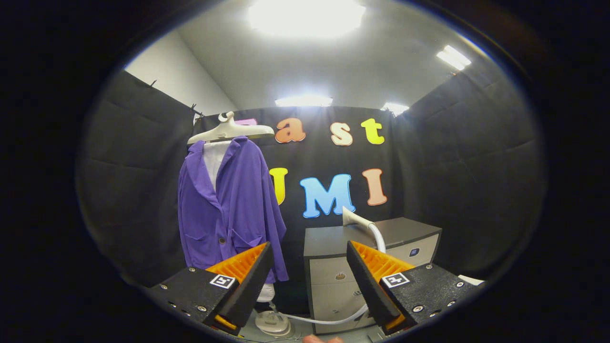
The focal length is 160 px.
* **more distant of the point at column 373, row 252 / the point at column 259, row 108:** point at column 259, row 108
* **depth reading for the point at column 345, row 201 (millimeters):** 1035
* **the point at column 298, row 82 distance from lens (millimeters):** 2481
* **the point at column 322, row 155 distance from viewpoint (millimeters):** 1103
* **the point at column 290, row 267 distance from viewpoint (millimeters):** 896
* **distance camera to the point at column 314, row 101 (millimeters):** 2993
